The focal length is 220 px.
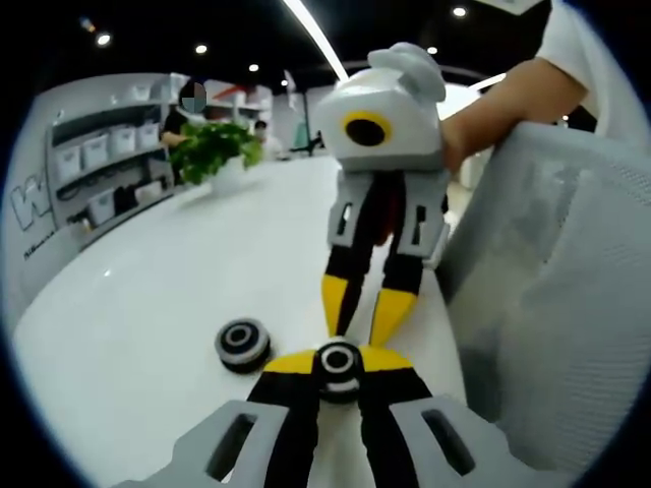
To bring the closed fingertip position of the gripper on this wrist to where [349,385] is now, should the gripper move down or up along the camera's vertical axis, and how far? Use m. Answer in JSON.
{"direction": "down", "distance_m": 0.018}

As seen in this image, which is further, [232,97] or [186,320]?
[232,97]

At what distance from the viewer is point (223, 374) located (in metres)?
0.125

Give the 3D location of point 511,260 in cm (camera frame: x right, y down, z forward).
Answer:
(15.1, 1.0, 13.7)

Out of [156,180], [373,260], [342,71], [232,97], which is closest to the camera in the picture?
[373,260]

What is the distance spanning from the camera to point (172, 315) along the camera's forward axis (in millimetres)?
177

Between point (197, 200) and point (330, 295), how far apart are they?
777mm

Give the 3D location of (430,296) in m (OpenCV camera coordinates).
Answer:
(0.093, 0.044, 0.186)

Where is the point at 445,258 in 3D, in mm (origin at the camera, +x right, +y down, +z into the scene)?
(131, 11, 228)

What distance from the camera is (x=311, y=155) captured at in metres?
2.005

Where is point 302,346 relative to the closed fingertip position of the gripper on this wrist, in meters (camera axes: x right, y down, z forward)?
(-0.026, 0.014, 0.035)

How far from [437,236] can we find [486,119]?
0.530 ft

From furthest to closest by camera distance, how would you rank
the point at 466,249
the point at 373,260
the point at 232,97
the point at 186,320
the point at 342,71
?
the point at 342,71 > the point at 232,97 > the point at 373,260 > the point at 466,249 > the point at 186,320

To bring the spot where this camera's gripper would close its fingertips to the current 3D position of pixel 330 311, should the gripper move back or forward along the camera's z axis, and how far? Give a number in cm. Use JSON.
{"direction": "forward", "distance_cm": 2.9}

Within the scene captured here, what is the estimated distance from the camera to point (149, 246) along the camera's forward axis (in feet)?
1.168

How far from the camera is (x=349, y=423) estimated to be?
9.6cm

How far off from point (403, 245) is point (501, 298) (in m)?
0.107

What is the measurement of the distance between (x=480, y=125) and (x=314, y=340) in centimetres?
25.7

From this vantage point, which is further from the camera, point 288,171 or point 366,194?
point 288,171

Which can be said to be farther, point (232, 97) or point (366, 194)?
point (232, 97)

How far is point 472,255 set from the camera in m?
0.187

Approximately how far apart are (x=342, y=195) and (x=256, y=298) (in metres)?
0.130

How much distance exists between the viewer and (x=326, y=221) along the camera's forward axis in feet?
1.221

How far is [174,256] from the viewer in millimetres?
300

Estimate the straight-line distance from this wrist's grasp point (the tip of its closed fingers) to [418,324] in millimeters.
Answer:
80

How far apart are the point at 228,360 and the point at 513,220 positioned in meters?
0.252

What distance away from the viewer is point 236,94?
96.88 inches
